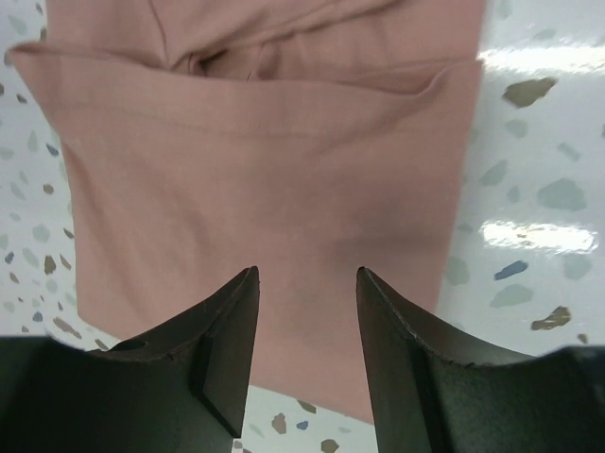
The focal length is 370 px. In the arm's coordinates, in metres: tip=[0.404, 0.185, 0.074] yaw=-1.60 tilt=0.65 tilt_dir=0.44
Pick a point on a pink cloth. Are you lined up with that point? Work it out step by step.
Pink cloth: at (297, 153)
Spot straight below the gripper: (339, 239)
Gap right in the picture ≈ -0.019 m
Gap up in the picture ≈ 0.044 m
Picture right, in the arm's axes = (cos(yaw), sin(yaw)) = (cos(-1.60), sin(-1.60)) = (-0.029, -1.000)
Picture up, in the arm's axes = (-sin(yaw), cos(yaw)) = (1.000, -0.029)
Move = gap right × picture right + gap up × picture up = -0.019 × (-0.029, -1.000) + 0.044 × (1.000, -0.029) = (0.045, 0.018) m
Target = tip + move = (0.404, 0.185) + (0.045, 0.018) = (0.449, 0.203) m
Length of the move = √(0.045² + 0.018²) = 0.048 m
Lined up (within 0.02 m)? 0.048 ≥ 0.02, so no
